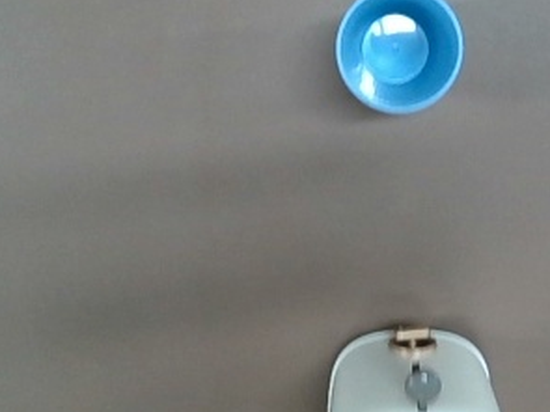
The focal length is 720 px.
What's the range from the camera to pixel (481, 99)?
A. 111.1 centimeters
B. 78.9 centimeters
C. 56.0 centimeters
D. 156.5 centimeters
C. 56.0 centimeters
How much further away from here is pixel (250, 394) than pixel (420, 370)?
A. 11.9 centimeters
B. 6.0 centimeters
C. 23.4 centimeters
A. 11.9 centimeters
Please report the distance between the lens and pixel (493, 137).
A. 117.0 centimeters
B. 56.5 centimeters
B. 56.5 centimeters
How long would a straight line from pixel (420, 370) to pixel (316, 220) be?
A. 8.9 centimeters
B. 15.1 centimeters
B. 15.1 centimeters
Measure the straight-line distance from pixel (547, 273) to pixel (481, 99).
A. 15.7 centimeters
B. 22.2 centimeters
A. 15.7 centimeters
Distance of pixel (316, 220) from the lens?
A. 37.9 centimeters
B. 60.2 centimeters
C. 95.8 centimeters
B. 60.2 centimeters
